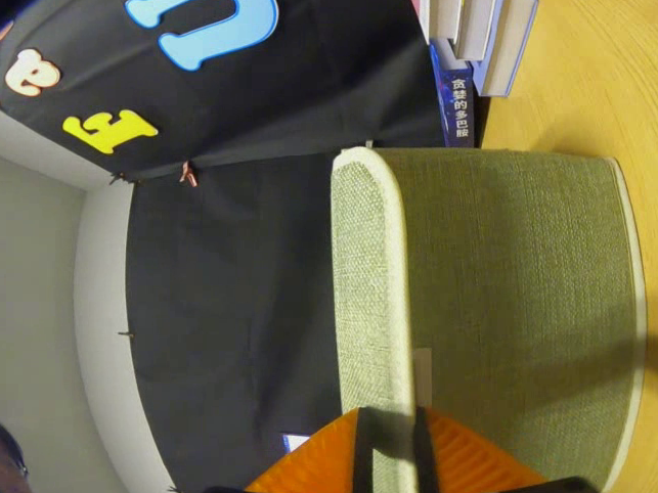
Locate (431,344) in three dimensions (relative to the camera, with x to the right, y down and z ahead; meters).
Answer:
(0.046, 0.051, 0.142)

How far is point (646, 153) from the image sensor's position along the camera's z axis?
120 millimetres

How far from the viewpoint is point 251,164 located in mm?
1194

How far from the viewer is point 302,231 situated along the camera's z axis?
1092mm

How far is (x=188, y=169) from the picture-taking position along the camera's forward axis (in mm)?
1253

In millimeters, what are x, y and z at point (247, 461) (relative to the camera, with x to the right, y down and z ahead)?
(-374, 938, 1032)

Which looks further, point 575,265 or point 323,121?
point 323,121

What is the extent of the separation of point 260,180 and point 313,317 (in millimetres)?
576

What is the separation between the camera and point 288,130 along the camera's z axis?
108.7 centimetres

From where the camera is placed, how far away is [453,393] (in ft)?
0.45

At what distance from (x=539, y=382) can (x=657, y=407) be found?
9.0 centimetres

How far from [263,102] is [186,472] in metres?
1.74

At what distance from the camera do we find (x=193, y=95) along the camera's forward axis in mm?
866

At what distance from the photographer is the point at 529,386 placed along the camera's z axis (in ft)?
0.44

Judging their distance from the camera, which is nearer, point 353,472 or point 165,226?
point 353,472

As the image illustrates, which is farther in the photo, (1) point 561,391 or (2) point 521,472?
(1) point 561,391

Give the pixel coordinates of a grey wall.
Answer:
[4,302]

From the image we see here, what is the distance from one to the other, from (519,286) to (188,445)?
1537 millimetres

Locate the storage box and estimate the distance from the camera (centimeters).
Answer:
(516, 302), 14.2 centimeters
